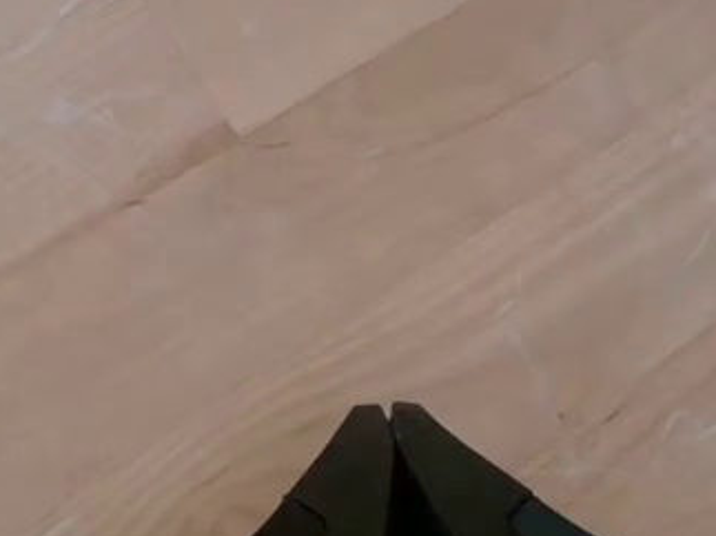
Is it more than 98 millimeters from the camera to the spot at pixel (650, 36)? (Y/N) Y
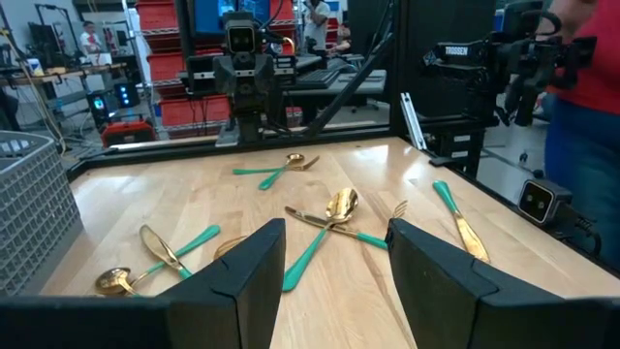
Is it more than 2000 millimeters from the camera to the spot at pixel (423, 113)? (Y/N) N
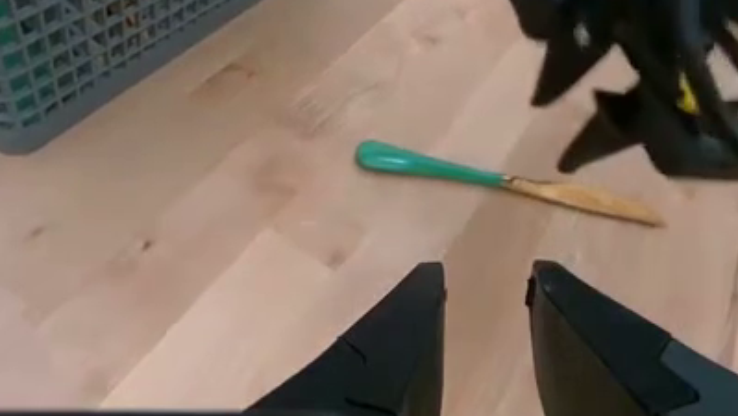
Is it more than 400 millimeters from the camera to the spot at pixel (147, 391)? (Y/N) N
